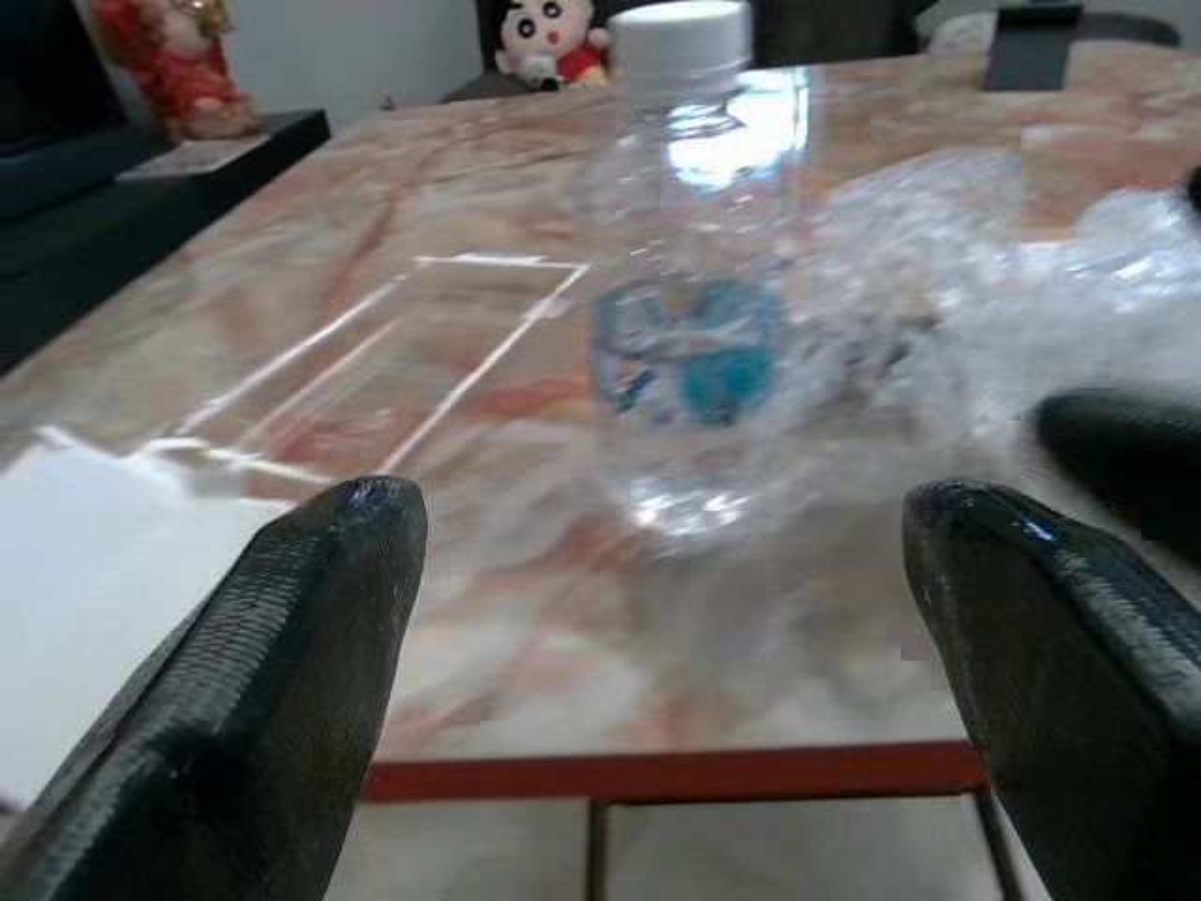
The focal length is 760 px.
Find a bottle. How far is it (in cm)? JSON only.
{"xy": [689, 186], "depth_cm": 17.6}
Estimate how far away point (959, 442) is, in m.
0.195
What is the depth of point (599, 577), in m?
0.221
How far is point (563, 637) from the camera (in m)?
0.205
